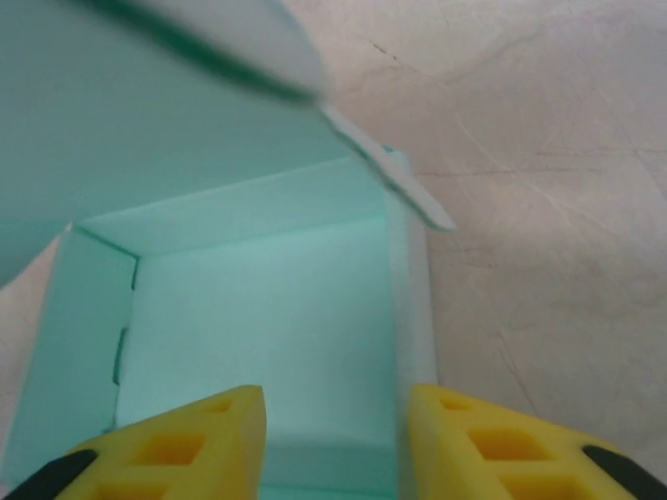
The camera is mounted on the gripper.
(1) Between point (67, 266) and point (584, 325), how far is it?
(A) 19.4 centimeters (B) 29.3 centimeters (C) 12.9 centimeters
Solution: (A)
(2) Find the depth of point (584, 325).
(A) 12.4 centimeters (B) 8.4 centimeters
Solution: (A)
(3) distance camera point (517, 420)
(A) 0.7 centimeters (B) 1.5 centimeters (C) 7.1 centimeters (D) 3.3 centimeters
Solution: (C)
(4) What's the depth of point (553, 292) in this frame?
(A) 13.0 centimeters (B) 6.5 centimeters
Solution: (A)
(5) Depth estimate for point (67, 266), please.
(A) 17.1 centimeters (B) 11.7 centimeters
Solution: (A)
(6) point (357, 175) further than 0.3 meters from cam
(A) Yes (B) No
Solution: (B)
